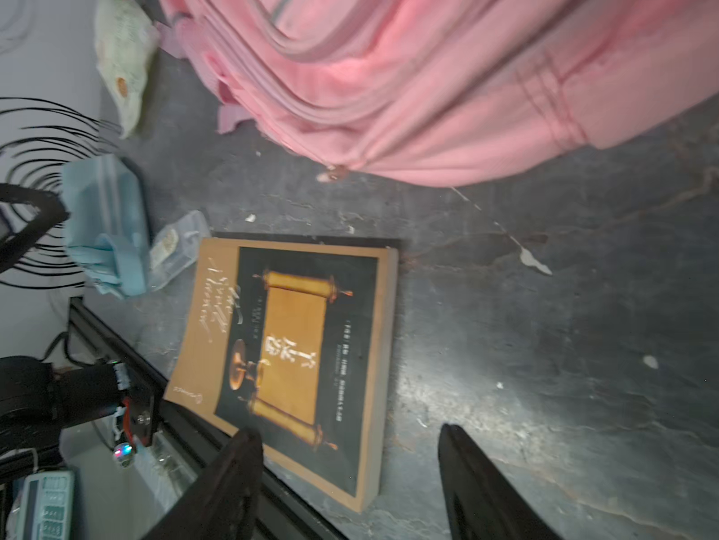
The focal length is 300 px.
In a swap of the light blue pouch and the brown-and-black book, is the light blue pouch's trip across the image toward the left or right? right
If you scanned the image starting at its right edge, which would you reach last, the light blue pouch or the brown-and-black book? the light blue pouch
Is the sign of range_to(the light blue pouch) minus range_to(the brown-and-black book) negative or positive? positive
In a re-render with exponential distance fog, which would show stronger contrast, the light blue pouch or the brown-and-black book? the brown-and-black book
